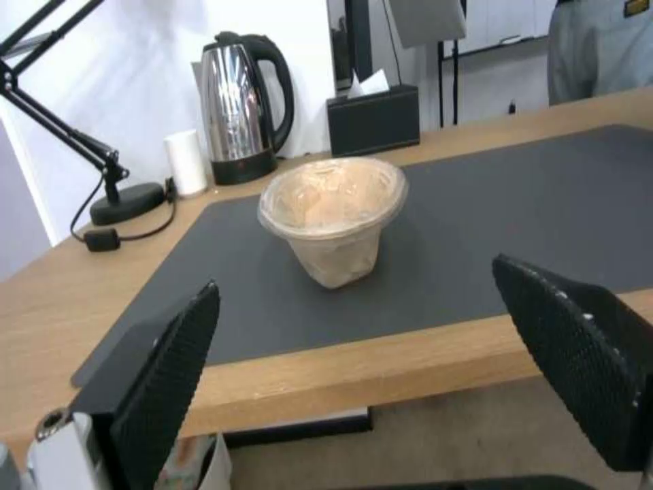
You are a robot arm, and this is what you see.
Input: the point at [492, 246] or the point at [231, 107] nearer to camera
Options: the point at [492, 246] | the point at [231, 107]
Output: the point at [492, 246]
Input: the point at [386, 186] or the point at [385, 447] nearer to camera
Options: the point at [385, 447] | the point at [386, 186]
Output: the point at [386, 186]
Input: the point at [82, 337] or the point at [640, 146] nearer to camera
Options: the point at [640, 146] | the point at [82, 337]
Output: the point at [82, 337]
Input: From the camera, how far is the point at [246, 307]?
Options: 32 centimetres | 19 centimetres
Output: 32 centimetres
